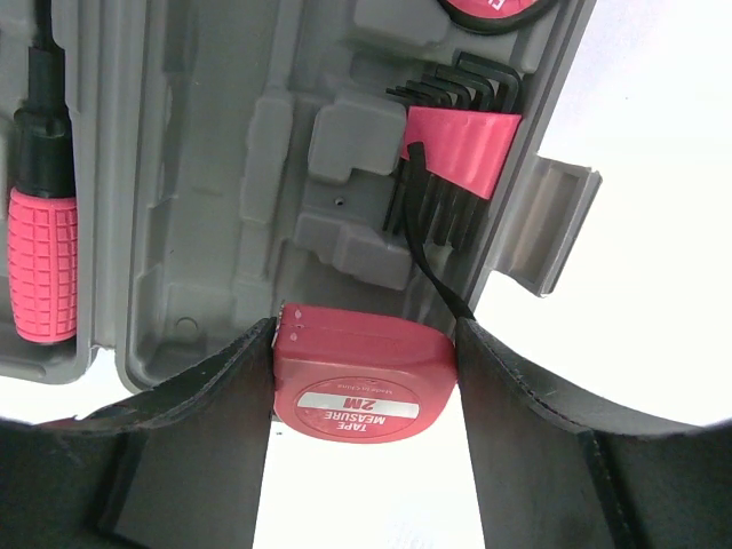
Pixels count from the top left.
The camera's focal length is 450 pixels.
does pixel (x=416, y=205) sit further than 7 cm away from the lens
Answer yes or no. yes
What's the z-distance of pixel (x=245, y=144) from the camera? The depth is 15.3 cm.
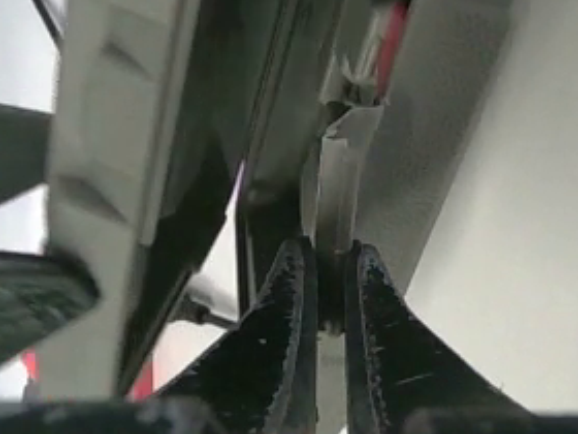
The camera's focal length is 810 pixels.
does pixel (x=120, y=7) sit further than 8.2 cm away from the lens
Answer yes or no. yes
What's the z-distance of pixel (x=54, y=137) from the camera? The depth is 17.4 cm.
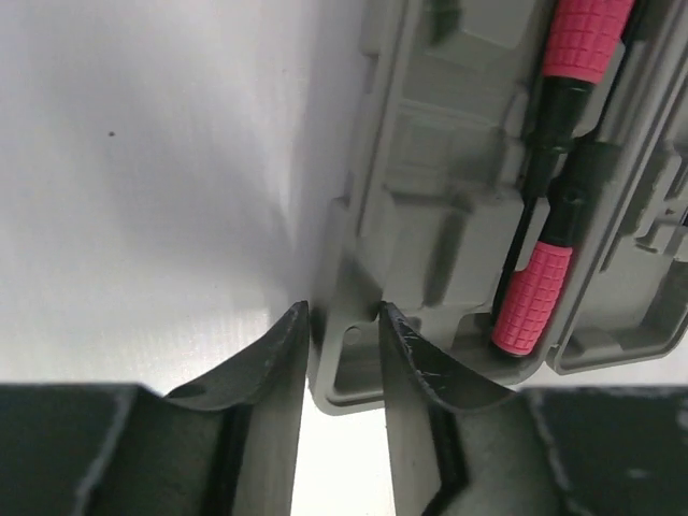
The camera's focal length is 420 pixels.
does pixel (x=33, y=274) sit further than 8 cm away from the lens
Answer yes or no. yes
What's the z-distance of pixel (x=347, y=459) from the camera? The depth is 20.1 cm.
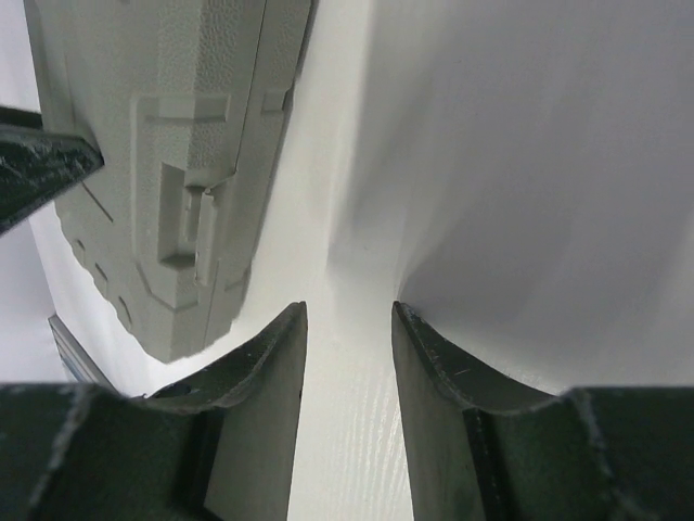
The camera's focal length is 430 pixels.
does pixel (x=339, y=97) sit further than 30 cm away from the lens
Answer yes or no. no
What's the z-distance of pixel (x=8, y=37) from the camera? The depth is 36.2 cm.
